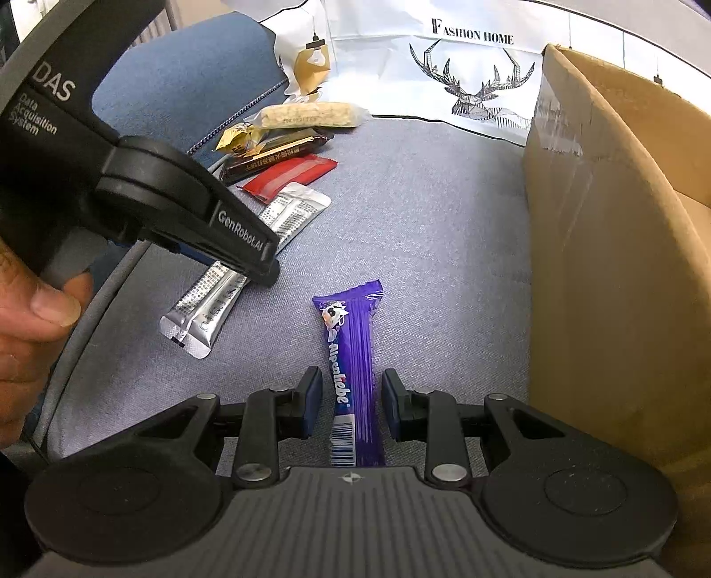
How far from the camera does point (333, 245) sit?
0.232 m

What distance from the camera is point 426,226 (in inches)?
9.34

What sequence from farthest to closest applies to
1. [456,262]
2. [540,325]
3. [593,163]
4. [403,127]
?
[403,127]
[456,262]
[540,325]
[593,163]

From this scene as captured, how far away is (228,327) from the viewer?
7.86 inches

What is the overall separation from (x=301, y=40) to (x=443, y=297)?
412 millimetres

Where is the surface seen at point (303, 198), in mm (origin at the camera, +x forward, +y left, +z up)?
(256, 40, 80)

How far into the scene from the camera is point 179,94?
0.832 ft

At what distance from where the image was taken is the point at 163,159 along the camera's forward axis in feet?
0.268

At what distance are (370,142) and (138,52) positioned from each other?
0.275 meters

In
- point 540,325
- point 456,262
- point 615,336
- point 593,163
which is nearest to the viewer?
point 615,336

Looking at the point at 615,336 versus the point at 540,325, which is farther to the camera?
the point at 540,325

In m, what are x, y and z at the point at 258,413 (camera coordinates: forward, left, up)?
(0.081, 0.025, -0.030)

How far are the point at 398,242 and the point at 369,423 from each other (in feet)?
0.453

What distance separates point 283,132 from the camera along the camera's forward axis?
0.349m

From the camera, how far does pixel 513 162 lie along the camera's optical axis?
0.929 feet

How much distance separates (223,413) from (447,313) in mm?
144

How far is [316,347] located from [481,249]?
13.3cm

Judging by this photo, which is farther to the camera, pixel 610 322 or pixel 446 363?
pixel 446 363

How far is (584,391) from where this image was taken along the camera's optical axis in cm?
9.2

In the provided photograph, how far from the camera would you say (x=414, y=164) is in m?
0.285

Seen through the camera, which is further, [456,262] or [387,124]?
[387,124]

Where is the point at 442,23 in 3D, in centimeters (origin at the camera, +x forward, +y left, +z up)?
(35.5, -13.4, 41.0)

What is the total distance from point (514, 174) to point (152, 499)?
33.3 cm
